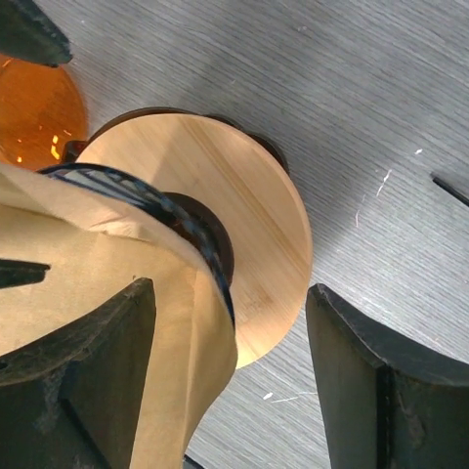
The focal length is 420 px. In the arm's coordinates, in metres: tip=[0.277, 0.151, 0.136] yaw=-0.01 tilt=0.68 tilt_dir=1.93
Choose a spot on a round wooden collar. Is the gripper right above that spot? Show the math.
Round wooden collar: at (181, 150)
Spot straight below the gripper: (251, 265)
Error right in the image ~ -0.029 m
Error up in the image ~ 0.047 m
Image right, in the arm's axes = (cos(yaw), sin(yaw)) = (cos(-0.01), sin(-0.01)) = (1.000, -0.010)
Image up, in the arm's axes = (-sin(yaw), cos(yaw)) = (0.010, 1.000)
Move = error right * image right + error up * image up = -0.029 * (1.000, -0.010) + 0.047 * (0.010, 1.000) = (-0.029, 0.047) m
Target = tip + move = (0.277, 0.151) + (-0.029, 0.047) = (0.248, 0.198) m
Length of the move = sqrt((-0.029)**2 + 0.047**2) = 0.055 m
Lined up (within 0.02 m)? 0.055 >= 0.02, so no
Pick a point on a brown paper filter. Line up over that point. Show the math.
Brown paper filter: at (0, 212)
Spot straight below the gripper: (251, 265)
Error right in the image ~ -0.057 m
Error up in the image ~ 0.031 m
Image right, in the arm's axes = (cos(yaw), sin(yaw)) = (cos(-0.01), sin(-0.01)) = (1.000, -0.010)
Image up, in the arm's axes = (-sin(yaw), cos(yaw)) = (0.010, 1.000)
Move = error right * image right + error up * image up = -0.057 * (1.000, -0.010) + 0.031 * (0.010, 1.000) = (-0.057, 0.032) m
Target = tip + move = (0.277, 0.151) + (-0.057, 0.032) = (0.220, 0.183) m
Length of the move = sqrt((-0.057)**2 + 0.032**2) = 0.065 m
Already lined up (within 0.02 m)? 0.065 >= 0.02, so no
